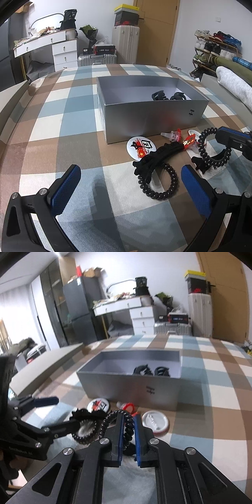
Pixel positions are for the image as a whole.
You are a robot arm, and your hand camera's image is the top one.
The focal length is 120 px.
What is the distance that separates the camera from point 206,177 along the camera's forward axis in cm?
13.1

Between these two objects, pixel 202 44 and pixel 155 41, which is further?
pixel 155 41

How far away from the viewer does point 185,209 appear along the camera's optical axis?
10.0cm

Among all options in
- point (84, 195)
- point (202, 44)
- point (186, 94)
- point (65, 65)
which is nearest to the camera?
point (84, 195)

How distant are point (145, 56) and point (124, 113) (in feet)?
7.530

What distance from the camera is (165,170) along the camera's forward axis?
0.141 meters

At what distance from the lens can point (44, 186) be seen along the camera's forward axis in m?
0.107

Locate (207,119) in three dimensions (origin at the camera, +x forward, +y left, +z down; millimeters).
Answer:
(239, -194, -18)

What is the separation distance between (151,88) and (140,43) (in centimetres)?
210.3

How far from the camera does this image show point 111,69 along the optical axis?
0.433 m

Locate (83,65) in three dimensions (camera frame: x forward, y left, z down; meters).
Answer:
(1.205, 0.498, -0.707)

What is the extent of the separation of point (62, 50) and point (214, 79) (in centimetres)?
162.7

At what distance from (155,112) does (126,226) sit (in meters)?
0.140

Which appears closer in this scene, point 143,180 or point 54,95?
point 143,180

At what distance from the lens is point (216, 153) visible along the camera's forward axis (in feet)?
0.540

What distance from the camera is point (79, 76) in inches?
14.60

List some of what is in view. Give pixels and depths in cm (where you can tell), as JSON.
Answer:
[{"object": "red cartoon clip", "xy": [189, 141], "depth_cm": 15.9}, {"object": "black spiral hair tie", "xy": [213, 150]}, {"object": "red-and-clear clip", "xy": [173, 135]}, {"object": "grey open box", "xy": [150, 118], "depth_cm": 15.7}, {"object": "round badge", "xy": [141, 148], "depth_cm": 15.7}, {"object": "black ruffled hair clip", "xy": [157, 157], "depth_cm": 13.3}]

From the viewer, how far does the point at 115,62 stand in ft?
4.263
